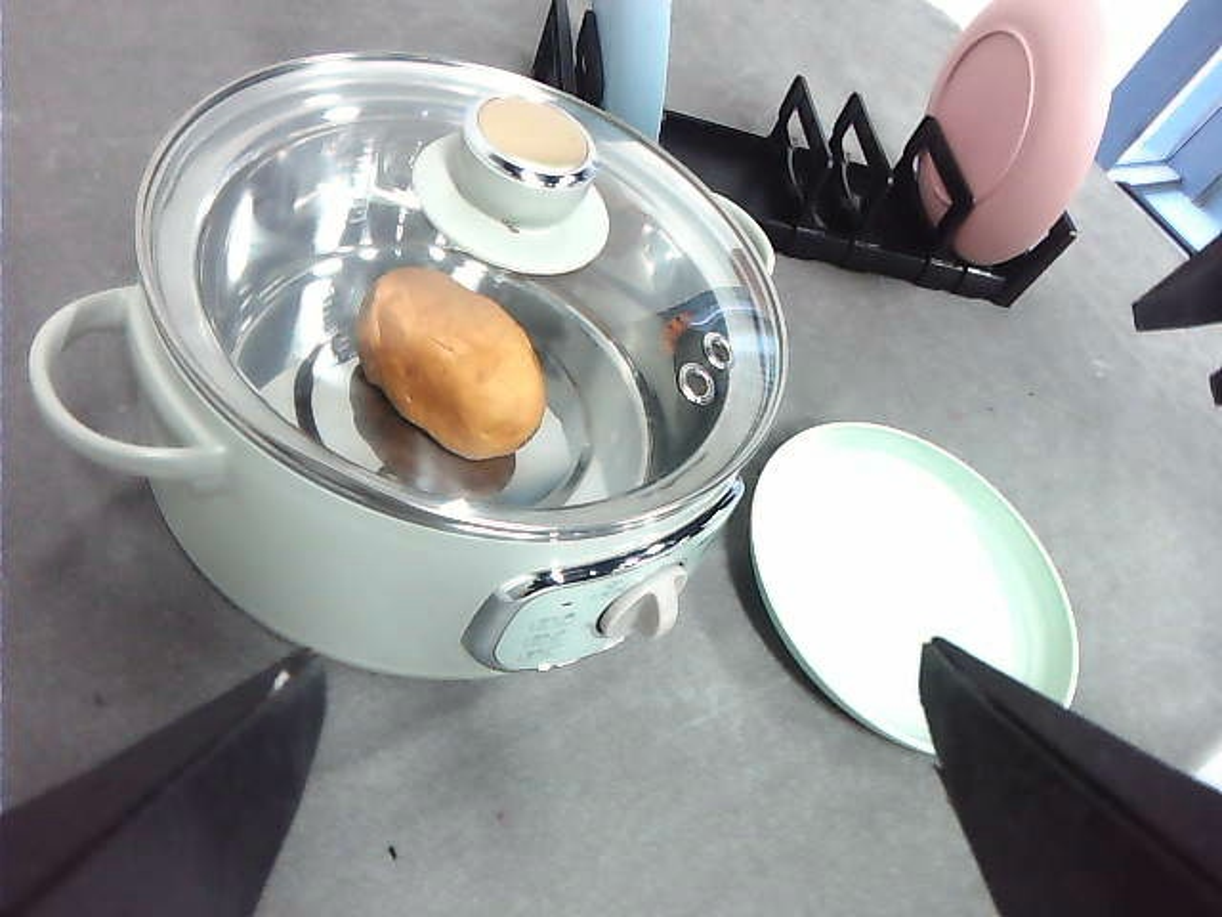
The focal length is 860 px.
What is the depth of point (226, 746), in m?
0.097
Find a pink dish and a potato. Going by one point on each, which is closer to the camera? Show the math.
Pink dish: at (1020, 90), depth ≈ 59.8 cm
Potato: at (447, 354), depth ≈ 35.4 cm
Depths: 35.4 < 59.8
Closer: potato
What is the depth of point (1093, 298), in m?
0.787
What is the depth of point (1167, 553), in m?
0.613
